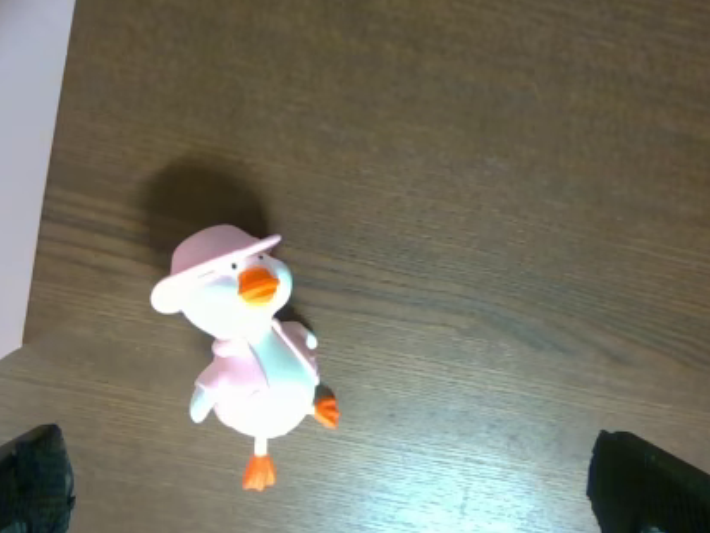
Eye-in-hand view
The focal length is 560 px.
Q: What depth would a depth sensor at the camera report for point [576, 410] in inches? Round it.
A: approx. 13 inches
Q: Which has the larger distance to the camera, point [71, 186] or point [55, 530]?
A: point [71, 186]
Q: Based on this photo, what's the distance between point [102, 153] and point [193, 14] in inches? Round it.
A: approx. 3 inches
